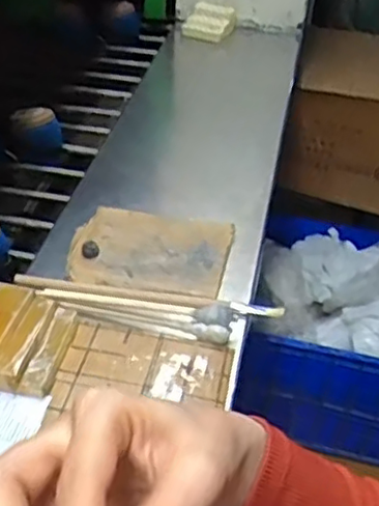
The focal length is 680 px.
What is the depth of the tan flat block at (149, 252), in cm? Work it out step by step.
Edge pixels: (71, 240), (227, 261)
Real size ~ 17.2 cm
Size in the image = sqrt((227 - 71)**2 + (261 - 240)**2) = 157 px
Depth = focal length * real size / size in the image = 680 * 17.2 / 157 = 74.5 cm
